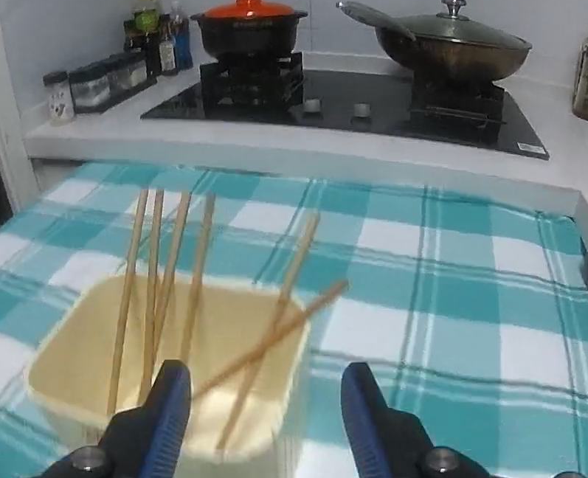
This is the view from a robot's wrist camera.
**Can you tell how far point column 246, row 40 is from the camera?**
843mm

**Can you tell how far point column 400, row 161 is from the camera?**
644mm

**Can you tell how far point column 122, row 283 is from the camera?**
317mm

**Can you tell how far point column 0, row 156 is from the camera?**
765mm

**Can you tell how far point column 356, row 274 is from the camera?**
509mm

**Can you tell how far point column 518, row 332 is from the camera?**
423mm

